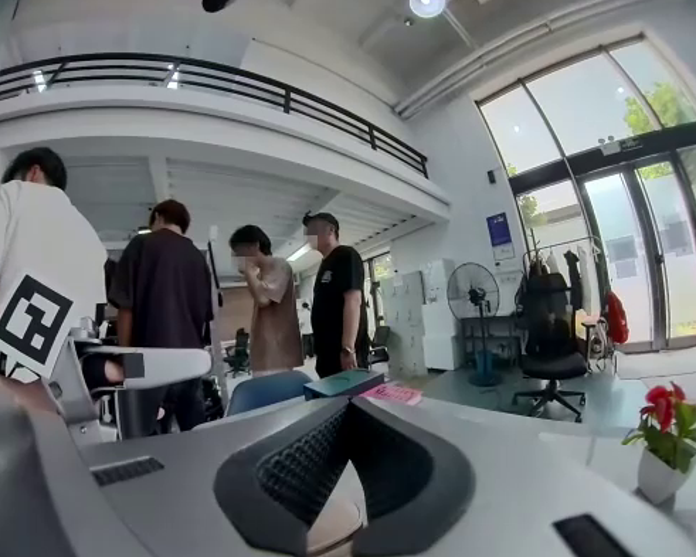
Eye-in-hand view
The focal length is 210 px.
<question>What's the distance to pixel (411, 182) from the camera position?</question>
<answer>280 centimeters.</answer>
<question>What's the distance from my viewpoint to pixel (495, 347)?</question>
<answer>255 centimeters.</answer>
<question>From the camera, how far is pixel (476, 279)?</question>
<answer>266 centimeters.</answer>
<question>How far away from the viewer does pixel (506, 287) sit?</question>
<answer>268 centimeters.</answer>
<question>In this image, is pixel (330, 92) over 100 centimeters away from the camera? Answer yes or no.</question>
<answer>Yes.</answer>
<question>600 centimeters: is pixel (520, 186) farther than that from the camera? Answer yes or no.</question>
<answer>No.</answer>
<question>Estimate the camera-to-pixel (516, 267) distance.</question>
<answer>258 centimeters.</answer>
